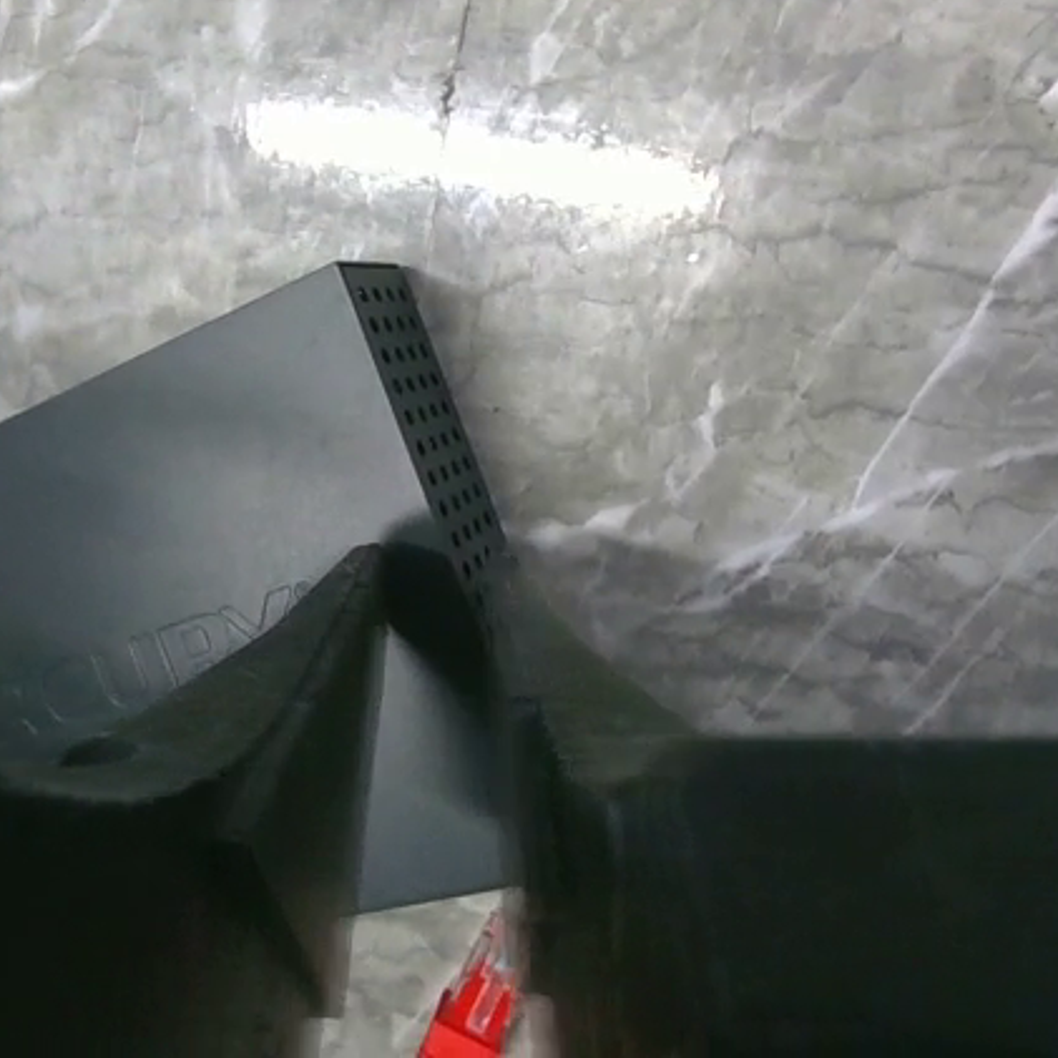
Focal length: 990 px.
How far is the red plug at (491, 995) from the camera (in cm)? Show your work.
True size ≈ 1.2 cm
Endpoints: (452, 981), (515, 1005)
Size in the image = √((515 - 452)² + (1005 - 981)²) = 67 px
Depth = focal length · true size / size in the image = 990 · 1.2 / 67 = 17.7 cm
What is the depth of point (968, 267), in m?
0.140
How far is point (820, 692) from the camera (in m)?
0.156
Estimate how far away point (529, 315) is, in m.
0.163
